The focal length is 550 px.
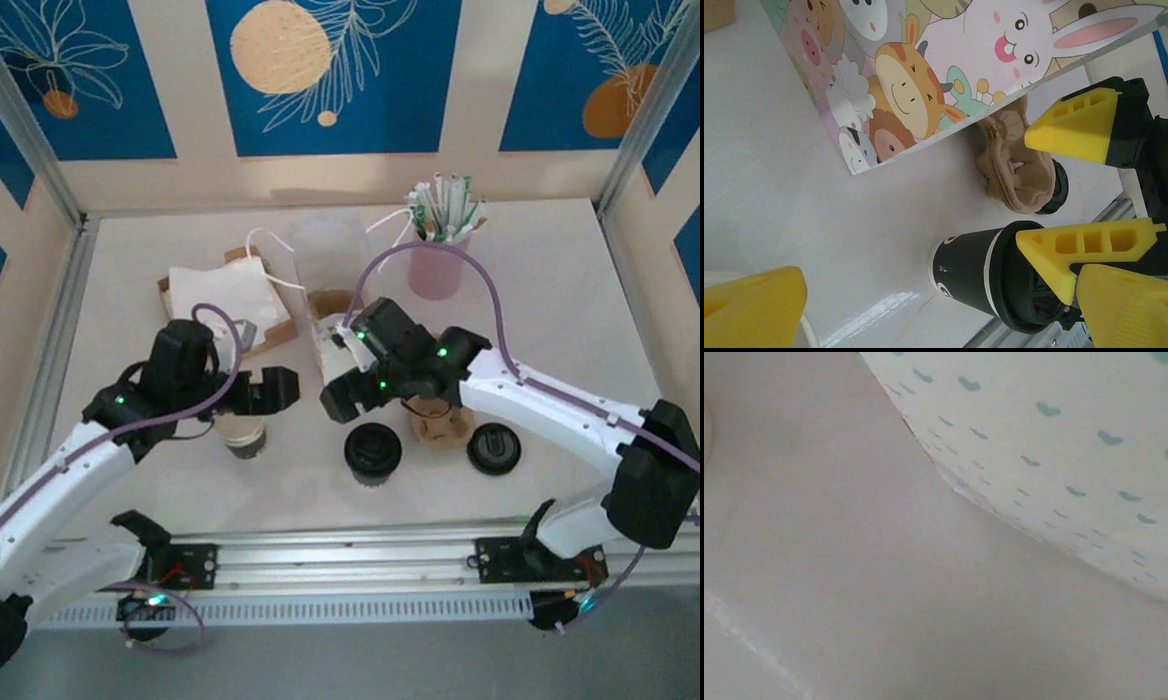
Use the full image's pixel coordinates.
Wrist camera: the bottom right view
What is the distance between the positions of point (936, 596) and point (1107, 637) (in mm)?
72

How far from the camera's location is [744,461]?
0.259 meters

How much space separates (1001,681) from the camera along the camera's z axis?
0.771ft

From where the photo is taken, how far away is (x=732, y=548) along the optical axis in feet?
0.843

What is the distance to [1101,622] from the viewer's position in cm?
23.1

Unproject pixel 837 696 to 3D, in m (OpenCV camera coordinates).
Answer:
(-0.045, 0.077, 0.244)

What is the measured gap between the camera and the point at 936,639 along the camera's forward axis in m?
0.240

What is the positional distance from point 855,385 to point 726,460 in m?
0.073

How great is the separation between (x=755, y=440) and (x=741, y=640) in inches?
3.78

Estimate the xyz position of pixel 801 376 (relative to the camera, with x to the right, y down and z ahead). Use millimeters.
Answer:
(-65, -72, 259)

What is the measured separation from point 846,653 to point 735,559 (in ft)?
0.229

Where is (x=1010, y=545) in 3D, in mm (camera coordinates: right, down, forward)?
(31, 8, 239)

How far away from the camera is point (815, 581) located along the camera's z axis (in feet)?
0.820

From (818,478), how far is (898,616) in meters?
0.074

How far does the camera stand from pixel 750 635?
25.2cm

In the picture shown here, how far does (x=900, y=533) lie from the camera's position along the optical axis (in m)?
0.246

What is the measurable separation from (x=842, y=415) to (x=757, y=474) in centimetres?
5.0

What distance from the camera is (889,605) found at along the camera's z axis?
24.4cm
